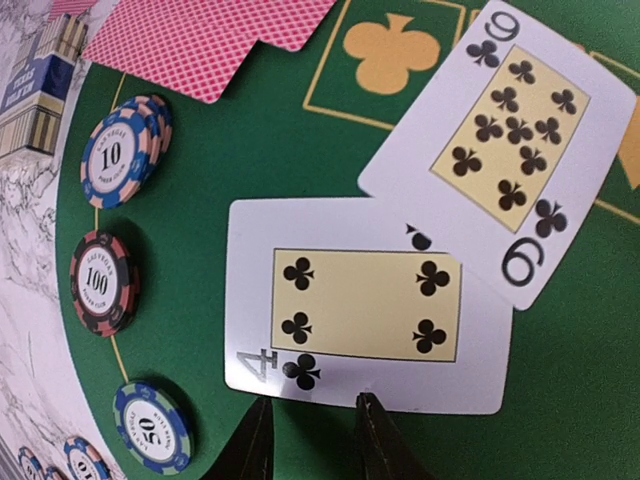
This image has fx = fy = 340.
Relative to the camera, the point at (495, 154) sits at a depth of 8.9 cm.
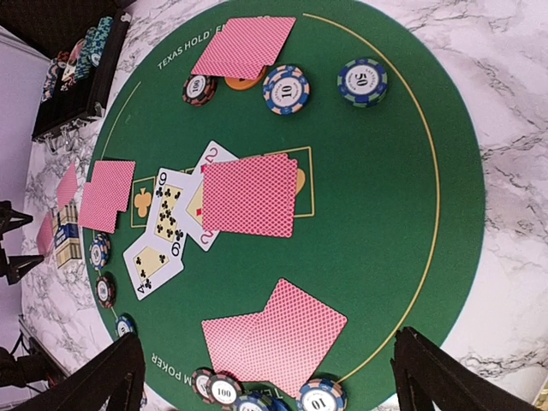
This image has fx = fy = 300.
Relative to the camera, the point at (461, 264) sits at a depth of 17.0 cm.
